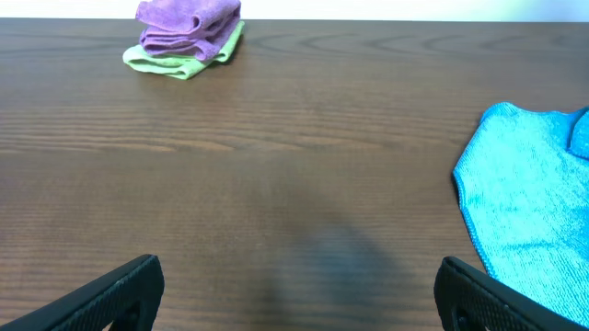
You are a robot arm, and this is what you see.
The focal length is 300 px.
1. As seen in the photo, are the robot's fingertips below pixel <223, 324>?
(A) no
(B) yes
A
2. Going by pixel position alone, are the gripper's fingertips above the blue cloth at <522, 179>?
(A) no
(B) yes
A
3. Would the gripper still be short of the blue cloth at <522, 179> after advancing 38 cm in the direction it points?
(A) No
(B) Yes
A
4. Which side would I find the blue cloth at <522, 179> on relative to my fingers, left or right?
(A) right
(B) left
A
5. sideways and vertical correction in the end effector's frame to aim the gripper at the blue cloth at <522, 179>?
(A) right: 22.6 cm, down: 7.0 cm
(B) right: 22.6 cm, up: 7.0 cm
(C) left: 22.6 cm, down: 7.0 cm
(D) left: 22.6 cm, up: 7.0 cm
A
